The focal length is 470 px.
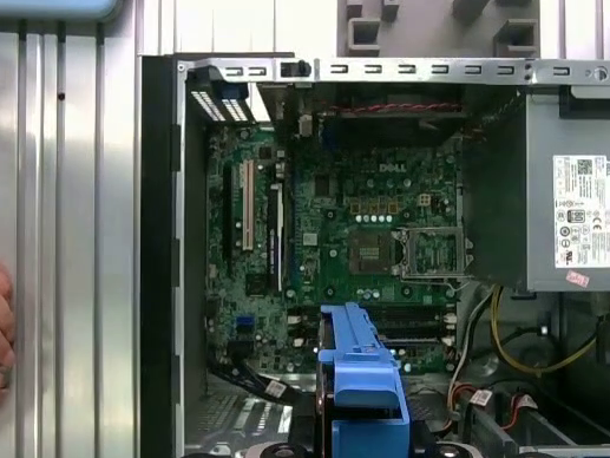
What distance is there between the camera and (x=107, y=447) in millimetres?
476

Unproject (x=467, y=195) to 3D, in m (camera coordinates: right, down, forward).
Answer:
(0.157, -0.032, 0.445)

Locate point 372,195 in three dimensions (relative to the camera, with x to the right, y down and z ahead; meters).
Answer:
(0.066, -0.033, 0.458)

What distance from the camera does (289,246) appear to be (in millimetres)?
426

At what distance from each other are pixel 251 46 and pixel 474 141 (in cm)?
24.5

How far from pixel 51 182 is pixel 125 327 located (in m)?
0.167

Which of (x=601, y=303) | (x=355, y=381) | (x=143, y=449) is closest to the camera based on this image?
(x=355, y=381)

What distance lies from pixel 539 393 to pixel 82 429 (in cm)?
45.0

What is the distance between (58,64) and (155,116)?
0.870 ft

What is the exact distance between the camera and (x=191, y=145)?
1.142 feet

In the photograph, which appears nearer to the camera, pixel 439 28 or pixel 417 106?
pixel 417 106

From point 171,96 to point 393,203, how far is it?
0.229 m

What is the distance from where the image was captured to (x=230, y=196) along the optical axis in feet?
1.500

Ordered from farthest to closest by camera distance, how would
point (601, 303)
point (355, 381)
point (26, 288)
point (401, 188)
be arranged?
point (26, 288) > point (401, 188) > point (601, 303) > point (355, 381)

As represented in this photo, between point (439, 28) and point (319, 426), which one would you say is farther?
point (439, 28)

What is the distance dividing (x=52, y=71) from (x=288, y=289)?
33.2 centimetres

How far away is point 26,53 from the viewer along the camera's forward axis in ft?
1.634

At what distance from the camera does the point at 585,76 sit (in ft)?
0.994

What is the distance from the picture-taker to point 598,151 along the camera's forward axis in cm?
31.3

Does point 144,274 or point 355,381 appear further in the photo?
point 144,274

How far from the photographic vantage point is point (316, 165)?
0.462m

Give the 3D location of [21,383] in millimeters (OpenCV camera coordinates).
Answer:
(-288, 157, 482)

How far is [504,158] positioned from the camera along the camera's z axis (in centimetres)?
35.5
